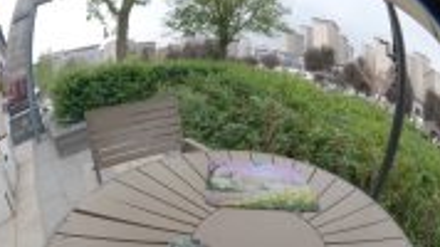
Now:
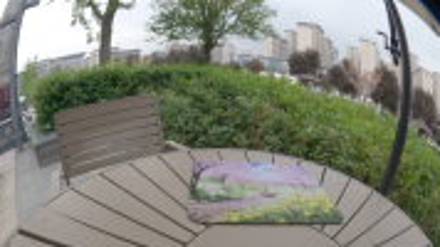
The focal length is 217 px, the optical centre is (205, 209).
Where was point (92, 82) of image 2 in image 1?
[111, 77]
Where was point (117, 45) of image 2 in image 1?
[132, 38]
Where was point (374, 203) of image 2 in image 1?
[353, 198]
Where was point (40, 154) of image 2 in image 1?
[60, 145]
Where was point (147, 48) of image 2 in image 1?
[162, 41]
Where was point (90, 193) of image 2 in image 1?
[131, 184]
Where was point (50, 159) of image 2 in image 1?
[71, 150]
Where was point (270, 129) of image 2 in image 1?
[281, 128]
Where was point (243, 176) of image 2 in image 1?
[246, 174]
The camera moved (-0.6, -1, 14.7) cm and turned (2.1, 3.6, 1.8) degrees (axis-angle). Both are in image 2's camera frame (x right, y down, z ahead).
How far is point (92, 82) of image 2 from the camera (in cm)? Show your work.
Match in image 1: (111, 77)
Lens distortion: too large to triangulate
Estimated depth ≈ 248.2 cm
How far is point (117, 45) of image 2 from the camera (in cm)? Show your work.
Match in image 1: (132, 38)
Lens distortion: too large to triangulate
Estimated depth ≈ 381.1 cm
